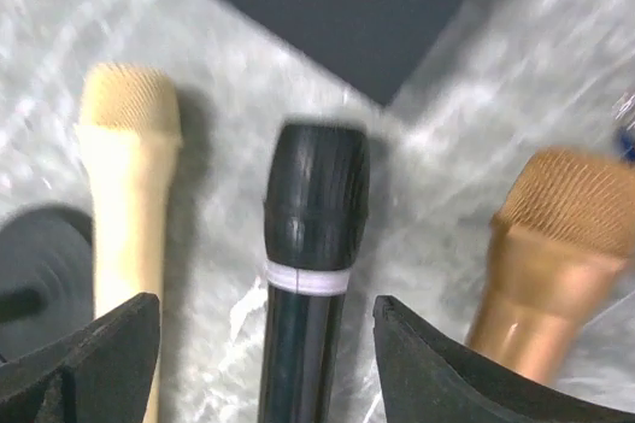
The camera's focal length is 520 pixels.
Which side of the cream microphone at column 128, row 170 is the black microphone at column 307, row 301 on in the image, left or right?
right
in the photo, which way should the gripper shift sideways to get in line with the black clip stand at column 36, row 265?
left
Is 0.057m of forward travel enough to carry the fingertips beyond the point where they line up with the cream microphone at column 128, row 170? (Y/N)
N
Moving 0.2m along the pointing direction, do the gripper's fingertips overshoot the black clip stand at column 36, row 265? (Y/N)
Y
